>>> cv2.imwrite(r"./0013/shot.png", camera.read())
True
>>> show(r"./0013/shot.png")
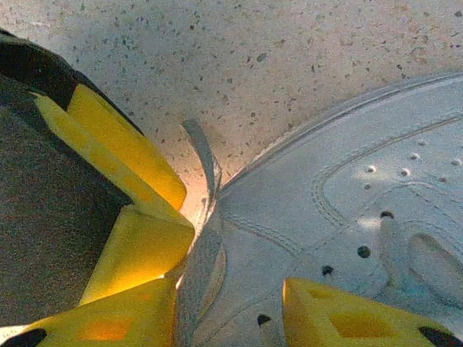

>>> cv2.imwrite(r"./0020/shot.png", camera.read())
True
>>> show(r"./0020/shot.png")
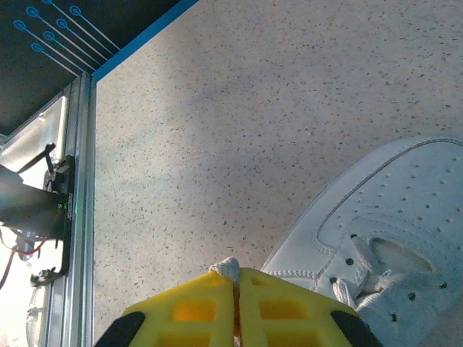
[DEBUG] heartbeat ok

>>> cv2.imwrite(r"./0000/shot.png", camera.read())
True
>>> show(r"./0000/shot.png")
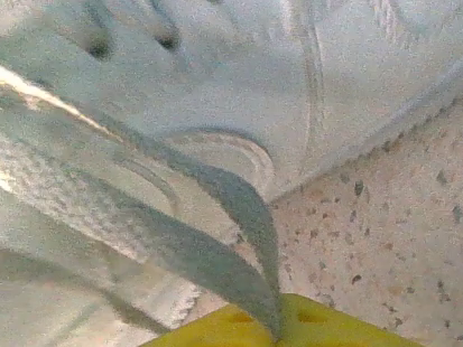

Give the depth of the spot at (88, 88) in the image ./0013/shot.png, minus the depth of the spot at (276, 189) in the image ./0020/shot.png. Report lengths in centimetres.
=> -13.6 centimeters.
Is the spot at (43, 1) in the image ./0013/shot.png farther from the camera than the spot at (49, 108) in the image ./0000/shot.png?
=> Yep.
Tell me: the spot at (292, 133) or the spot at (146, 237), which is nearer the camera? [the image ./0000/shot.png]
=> The spot at (146, 237).
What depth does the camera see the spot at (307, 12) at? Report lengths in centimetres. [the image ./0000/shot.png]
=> 8.7 centimeters.
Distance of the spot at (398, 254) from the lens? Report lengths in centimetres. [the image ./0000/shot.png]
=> 13.6 centimeters.
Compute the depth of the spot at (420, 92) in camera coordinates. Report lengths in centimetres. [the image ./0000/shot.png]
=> 11.0 centimeters.
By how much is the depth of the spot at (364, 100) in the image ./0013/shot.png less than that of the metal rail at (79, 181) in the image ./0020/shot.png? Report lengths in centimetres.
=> 29.9 centimeters.
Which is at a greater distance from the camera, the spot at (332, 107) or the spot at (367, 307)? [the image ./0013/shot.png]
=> The spot at (332, 107).
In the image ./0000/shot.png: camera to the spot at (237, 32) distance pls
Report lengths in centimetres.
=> 8.7 centimeters.
